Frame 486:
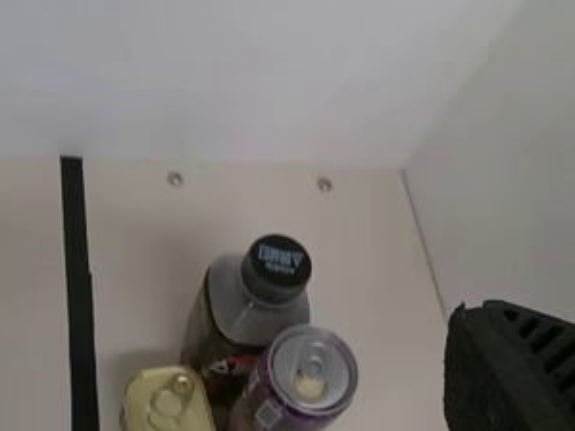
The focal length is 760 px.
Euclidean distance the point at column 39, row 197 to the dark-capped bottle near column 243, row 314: 25 cm.
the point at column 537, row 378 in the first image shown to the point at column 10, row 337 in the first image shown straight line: 51 cm.
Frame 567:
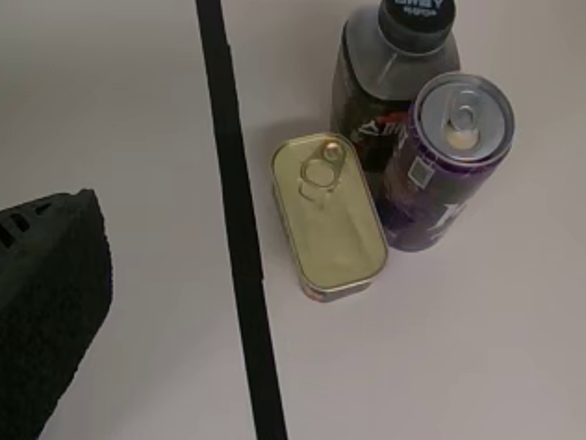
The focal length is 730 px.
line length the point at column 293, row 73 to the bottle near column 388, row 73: 16 cm.
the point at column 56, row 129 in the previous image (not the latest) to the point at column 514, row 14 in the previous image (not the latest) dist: 37 cm.
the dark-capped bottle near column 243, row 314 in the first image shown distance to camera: 46 cm.
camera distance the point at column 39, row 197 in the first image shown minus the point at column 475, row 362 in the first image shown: 51 cm.
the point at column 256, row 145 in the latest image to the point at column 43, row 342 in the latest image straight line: 43 cm.
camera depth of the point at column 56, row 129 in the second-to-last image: 61 cm.
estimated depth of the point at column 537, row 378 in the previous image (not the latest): 9 cm.
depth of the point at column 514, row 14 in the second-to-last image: 59 cm.
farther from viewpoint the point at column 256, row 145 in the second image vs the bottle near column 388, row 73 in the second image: The point at column 256, row 145 in the second image.
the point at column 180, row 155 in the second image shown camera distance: 52 cm.
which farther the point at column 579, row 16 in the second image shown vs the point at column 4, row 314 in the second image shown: The point at column 579, row 16 in the second image shown.
